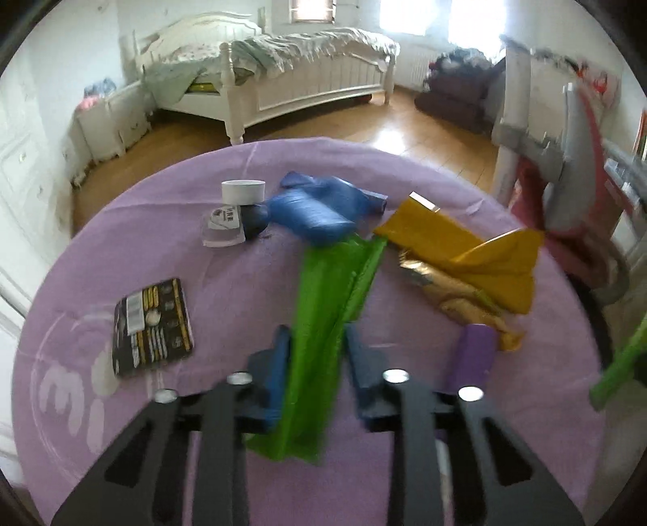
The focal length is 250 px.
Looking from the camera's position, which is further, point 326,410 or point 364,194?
point 364,194

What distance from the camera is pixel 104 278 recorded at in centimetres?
14.4

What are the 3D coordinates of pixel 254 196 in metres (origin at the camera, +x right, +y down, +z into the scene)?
(-0.047, -0.054, 0.176)

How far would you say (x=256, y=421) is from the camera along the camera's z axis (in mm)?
64

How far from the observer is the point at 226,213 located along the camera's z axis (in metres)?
0.169

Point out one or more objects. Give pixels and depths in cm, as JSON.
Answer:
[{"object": "green wrapper", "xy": [324, 324], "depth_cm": 12.5}]

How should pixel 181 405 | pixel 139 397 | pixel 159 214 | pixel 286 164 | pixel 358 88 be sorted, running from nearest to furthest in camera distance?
pixel 181 405 < pixel 139 397 < pixel 159 214 < pixel 286 164 < pixel 358 88

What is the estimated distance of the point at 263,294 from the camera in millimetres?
149

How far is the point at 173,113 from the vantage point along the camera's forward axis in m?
1.912

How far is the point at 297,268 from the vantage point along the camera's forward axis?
0.528ft

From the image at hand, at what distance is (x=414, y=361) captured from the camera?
126 mm

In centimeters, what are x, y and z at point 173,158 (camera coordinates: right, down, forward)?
(-98.9, -76.1, 136.9)

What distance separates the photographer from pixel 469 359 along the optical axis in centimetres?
11.3

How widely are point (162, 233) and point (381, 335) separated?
0.591ft

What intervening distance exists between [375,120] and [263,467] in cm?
214.2

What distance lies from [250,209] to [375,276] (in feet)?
0.327

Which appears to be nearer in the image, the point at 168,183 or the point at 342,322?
the point at 342,322

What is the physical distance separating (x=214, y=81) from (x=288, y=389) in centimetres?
160.7
